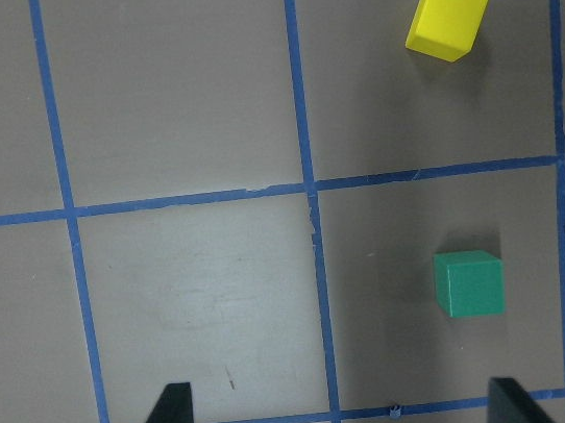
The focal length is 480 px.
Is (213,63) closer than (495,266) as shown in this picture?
No

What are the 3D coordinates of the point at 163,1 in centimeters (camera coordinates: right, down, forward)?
(-11.0, -19.4, 45.4)

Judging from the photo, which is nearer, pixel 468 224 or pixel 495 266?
pixel 495 266

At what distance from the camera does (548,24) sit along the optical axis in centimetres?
43.9

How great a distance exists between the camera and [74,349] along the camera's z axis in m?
0.50

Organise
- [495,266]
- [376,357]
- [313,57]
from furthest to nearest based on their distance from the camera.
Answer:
[376,357] → [313,57] → [495,266]

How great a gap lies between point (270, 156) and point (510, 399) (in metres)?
0.36

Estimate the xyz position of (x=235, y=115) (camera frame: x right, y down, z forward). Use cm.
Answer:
(-4.5, -9.2, 46.3)

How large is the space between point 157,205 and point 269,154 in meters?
0.12

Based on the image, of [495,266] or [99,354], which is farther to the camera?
[99,354]

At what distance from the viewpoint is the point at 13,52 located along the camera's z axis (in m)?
0.47

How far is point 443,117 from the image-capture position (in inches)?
17.86

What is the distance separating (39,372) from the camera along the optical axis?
50.2cm

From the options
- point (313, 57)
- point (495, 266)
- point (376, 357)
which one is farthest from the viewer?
point (376, 357)

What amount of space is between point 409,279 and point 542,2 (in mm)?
286

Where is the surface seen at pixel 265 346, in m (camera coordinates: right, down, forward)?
(-0.017, 0.136, 0.488)

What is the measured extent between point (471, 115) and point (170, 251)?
1.046ft

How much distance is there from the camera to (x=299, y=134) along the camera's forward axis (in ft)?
1.52

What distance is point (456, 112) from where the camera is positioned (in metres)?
0.45

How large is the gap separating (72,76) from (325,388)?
393 mm

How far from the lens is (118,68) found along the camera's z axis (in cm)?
46.3

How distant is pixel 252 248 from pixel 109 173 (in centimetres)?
15.6

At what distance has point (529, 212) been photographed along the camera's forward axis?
460mm
